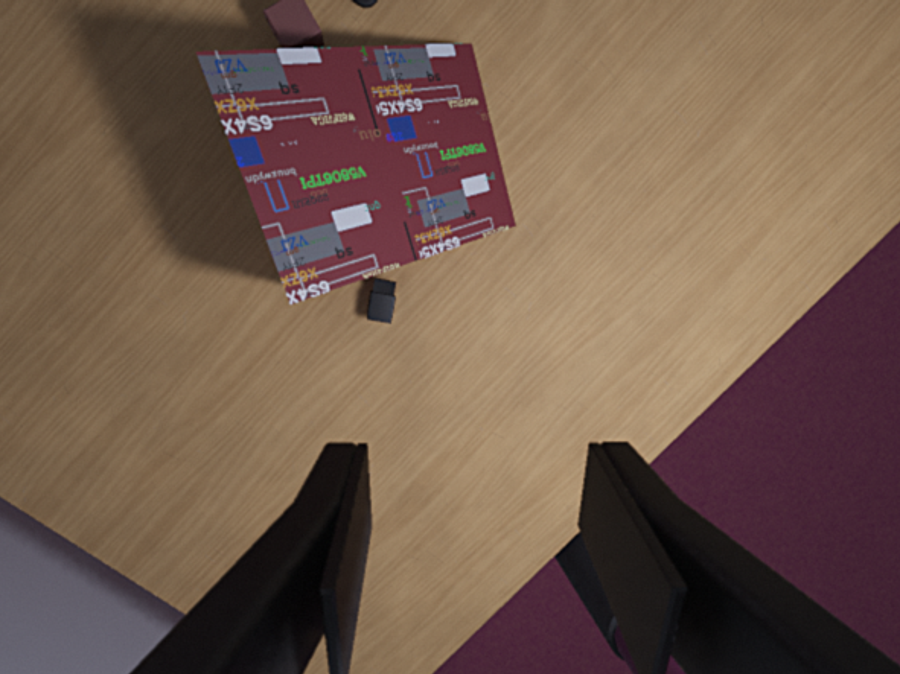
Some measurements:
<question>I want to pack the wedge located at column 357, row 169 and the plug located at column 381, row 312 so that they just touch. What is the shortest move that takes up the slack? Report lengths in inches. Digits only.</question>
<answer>0.2</answer>
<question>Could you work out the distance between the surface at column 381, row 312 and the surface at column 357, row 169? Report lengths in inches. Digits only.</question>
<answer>4.6</answer>
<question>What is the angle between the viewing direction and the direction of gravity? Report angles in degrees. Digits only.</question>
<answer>14</answer>
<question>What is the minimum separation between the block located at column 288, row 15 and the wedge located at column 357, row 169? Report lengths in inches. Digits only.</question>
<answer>0.7</answer>
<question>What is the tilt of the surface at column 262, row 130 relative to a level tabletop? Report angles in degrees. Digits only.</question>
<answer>31</answer>
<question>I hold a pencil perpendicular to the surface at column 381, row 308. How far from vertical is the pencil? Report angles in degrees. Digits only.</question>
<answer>0</answer>
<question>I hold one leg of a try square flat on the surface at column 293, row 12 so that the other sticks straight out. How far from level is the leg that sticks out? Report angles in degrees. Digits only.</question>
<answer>90</answer>
